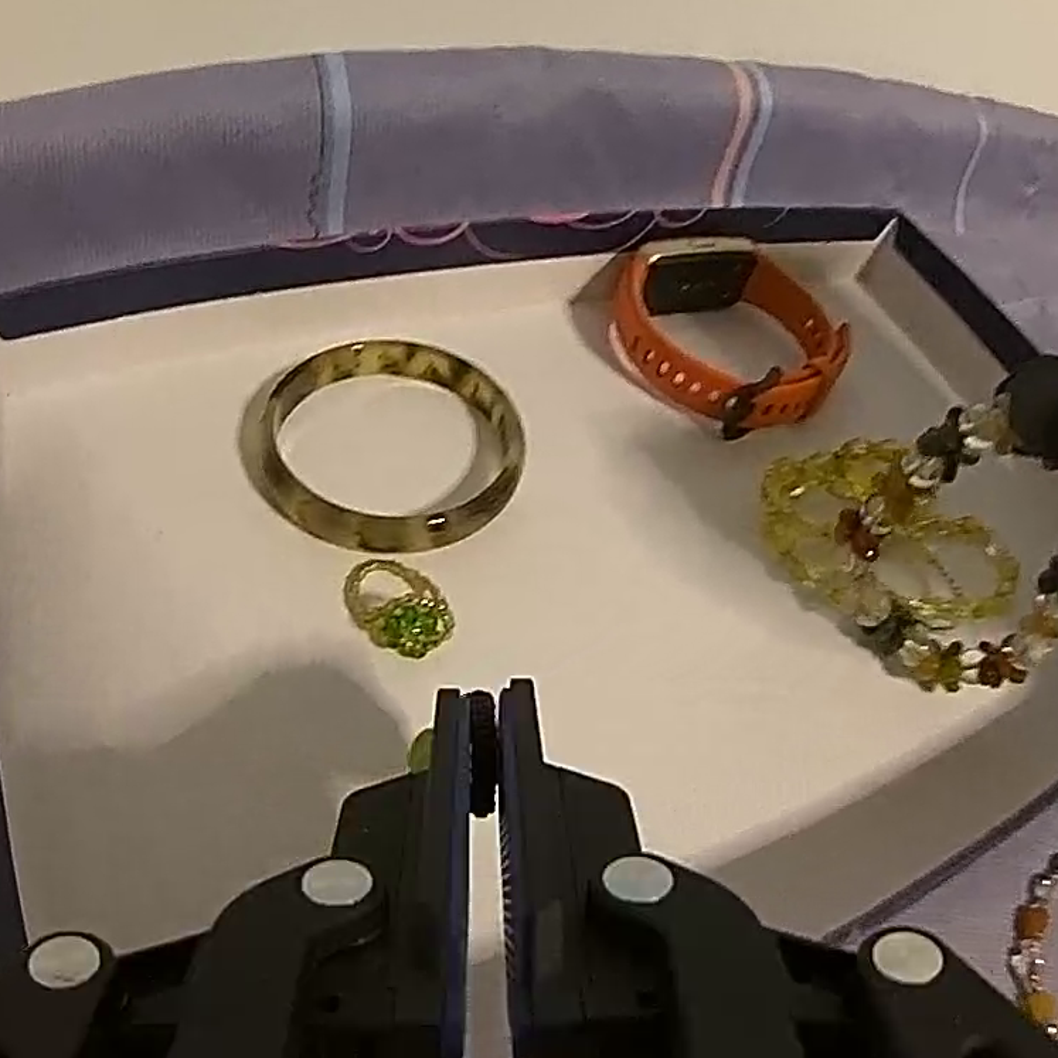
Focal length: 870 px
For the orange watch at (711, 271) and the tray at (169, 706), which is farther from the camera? orange watch
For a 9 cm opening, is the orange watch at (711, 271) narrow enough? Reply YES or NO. YES.
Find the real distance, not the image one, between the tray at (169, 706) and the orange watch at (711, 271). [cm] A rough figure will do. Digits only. 19
